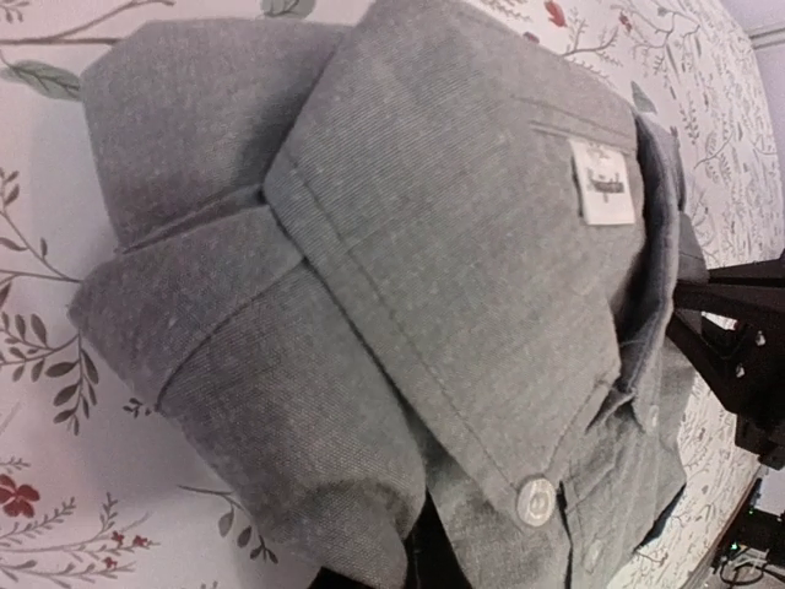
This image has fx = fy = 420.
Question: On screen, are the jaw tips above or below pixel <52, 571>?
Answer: above

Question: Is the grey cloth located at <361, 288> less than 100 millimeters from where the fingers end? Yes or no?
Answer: yes

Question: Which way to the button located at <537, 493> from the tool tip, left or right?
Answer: right

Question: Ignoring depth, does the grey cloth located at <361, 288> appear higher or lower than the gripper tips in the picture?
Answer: higher

